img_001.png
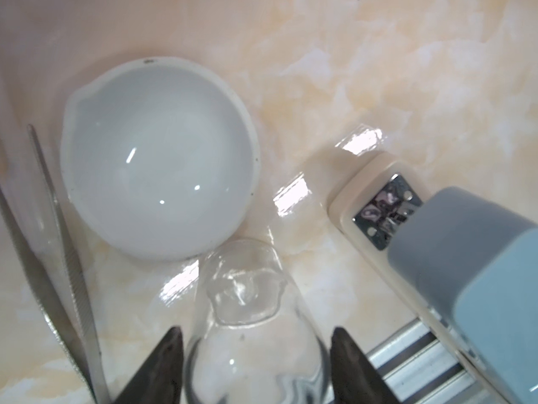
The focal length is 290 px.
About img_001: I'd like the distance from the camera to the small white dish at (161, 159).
107 millimeters
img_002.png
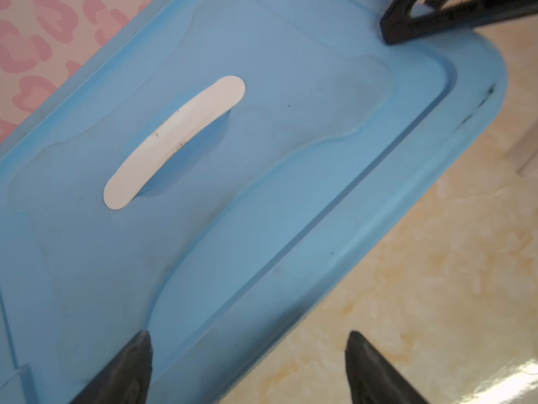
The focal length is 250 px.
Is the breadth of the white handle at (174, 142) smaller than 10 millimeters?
no
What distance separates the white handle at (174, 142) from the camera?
162 millimeters
